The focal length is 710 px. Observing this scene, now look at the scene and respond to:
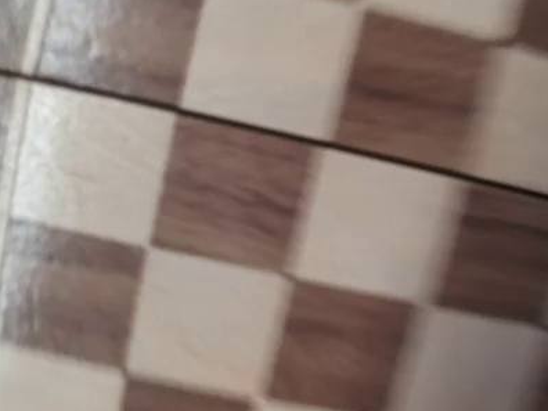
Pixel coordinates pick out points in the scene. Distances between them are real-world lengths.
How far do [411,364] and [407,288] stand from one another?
18 mm

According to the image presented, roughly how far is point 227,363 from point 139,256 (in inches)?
1.21

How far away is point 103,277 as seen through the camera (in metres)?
0.15

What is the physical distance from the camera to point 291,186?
0.477 ft

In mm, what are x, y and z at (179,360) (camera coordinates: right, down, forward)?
(-21, 34, 154)

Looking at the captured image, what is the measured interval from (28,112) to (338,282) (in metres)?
0.07

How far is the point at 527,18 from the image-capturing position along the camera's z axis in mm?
138

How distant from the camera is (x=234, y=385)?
0.509 ft

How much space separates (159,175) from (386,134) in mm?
47

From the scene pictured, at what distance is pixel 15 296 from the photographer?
5.91 inches

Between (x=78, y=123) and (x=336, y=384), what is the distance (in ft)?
0.26

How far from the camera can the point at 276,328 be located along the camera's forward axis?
0.500 feet

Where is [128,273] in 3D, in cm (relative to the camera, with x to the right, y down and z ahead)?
(-3.1, 1.4, 14.9)

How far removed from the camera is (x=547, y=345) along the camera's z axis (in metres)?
0.15

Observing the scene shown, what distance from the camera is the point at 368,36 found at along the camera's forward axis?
139 millimetres

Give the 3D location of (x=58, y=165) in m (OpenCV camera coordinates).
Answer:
(-0.045, -0.008, 0.144)

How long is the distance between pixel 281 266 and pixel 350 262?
0.01 metres

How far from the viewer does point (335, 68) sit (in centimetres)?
14.0
